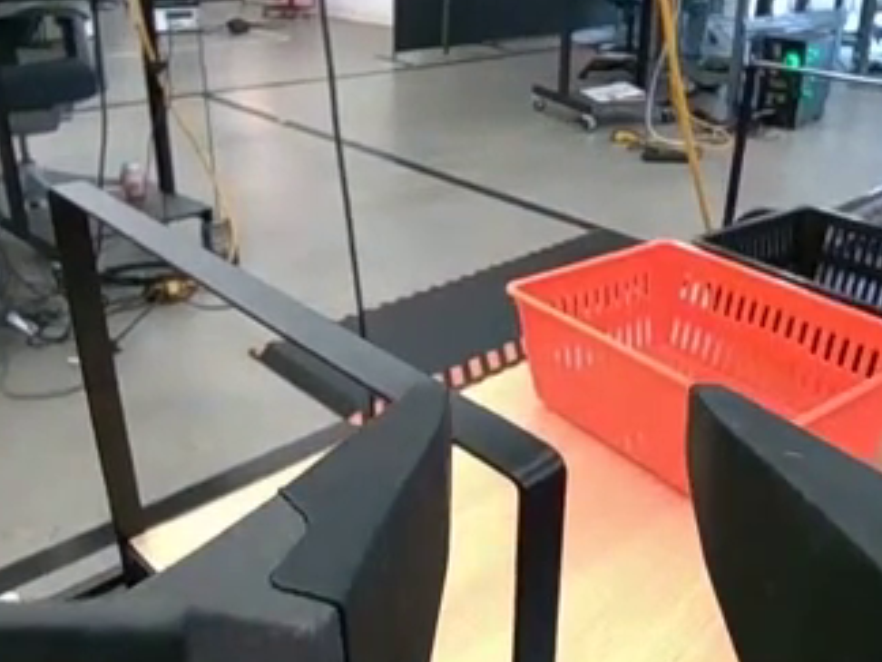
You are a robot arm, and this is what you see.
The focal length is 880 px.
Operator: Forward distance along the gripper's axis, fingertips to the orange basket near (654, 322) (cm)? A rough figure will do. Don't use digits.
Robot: Thirty-three centimetres
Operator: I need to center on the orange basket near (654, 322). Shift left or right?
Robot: Right
